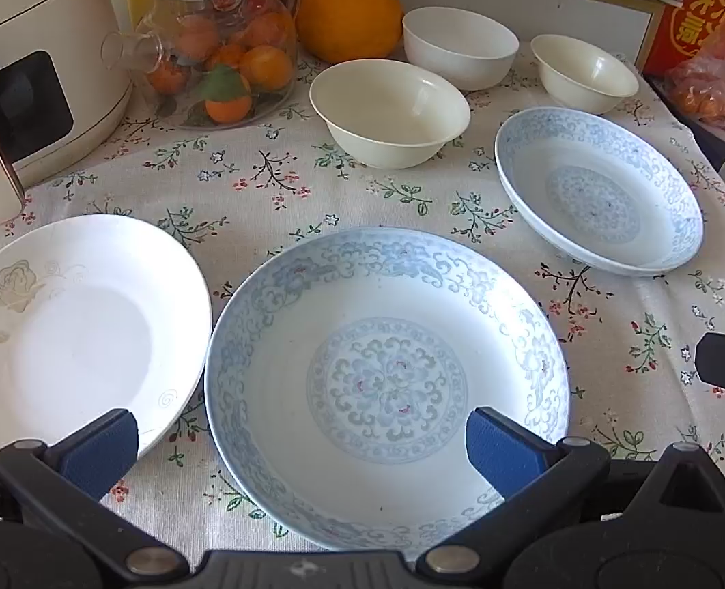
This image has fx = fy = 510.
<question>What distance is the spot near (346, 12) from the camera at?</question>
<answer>39.1 cm.</answer>
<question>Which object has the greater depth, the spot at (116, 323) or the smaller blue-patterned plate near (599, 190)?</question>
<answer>The smaller blue-patterned plate near (599, 190).</answer>
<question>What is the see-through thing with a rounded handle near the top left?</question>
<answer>a clear glass pitcher</answer>
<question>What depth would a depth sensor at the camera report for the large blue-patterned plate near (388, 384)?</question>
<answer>25.3 cm.</answer>
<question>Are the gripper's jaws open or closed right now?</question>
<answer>The gripper is open, with a wide gap between its blue-padded fingers.</answer>
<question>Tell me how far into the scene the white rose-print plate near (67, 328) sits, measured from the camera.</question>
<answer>25.9 cm.</answer>
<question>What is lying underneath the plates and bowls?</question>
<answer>a floral tablecloth</answer>
